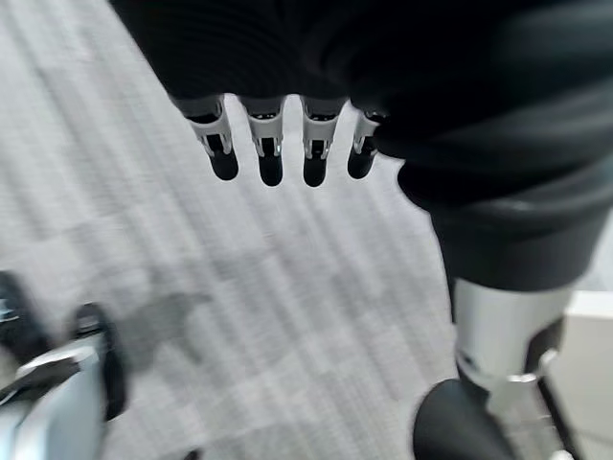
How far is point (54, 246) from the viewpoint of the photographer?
20.56 inches

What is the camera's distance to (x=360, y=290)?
0.79 metres

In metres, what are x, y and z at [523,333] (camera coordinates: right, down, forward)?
(0.057, 0.023, 0.082)

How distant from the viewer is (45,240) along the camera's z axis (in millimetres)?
518

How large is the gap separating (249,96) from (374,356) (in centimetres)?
77.9

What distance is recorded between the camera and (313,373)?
2.276 ft

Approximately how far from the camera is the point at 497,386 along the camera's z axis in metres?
0.10

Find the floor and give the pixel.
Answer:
(240,288)

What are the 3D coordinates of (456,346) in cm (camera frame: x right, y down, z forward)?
(4.8, 3.3, 10.0)

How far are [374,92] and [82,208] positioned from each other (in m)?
0.65

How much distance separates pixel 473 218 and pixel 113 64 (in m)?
0.77

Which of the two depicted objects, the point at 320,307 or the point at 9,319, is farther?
the point at 320,307

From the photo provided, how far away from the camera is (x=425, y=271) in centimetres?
93.4

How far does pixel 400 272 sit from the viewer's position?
877 millimetres

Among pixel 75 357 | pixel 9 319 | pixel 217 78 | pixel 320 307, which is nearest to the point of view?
pixel 217 78

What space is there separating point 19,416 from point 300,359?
50.6 cm

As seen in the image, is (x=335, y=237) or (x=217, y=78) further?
(x=335, y=237)

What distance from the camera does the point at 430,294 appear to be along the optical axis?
3.039ft
